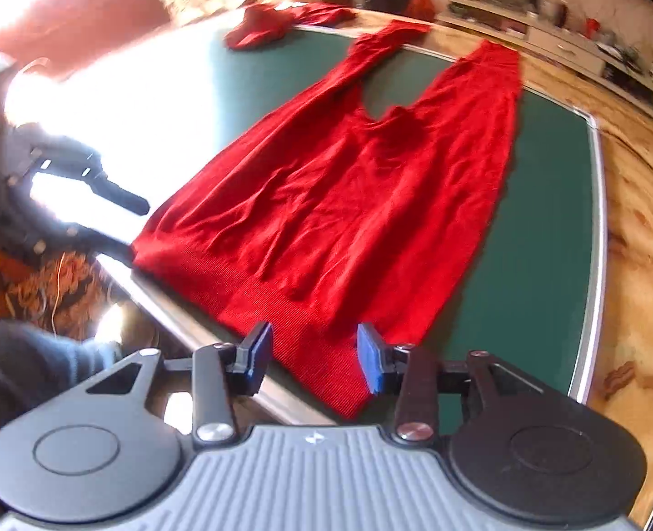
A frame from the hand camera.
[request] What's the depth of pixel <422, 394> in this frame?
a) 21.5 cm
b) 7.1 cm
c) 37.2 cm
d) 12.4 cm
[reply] b) 7.1 cm
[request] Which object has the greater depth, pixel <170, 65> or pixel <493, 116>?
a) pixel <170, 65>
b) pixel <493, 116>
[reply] a) pixel <170, 65>
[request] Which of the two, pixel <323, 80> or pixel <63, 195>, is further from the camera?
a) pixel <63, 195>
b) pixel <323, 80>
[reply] b) pixel <323, 80>
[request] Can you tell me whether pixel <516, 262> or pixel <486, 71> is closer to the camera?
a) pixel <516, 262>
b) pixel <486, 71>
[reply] a) pixel <516, 262>
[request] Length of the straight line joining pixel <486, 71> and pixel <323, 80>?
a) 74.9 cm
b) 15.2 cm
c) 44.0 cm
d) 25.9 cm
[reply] d) 25.9 cm
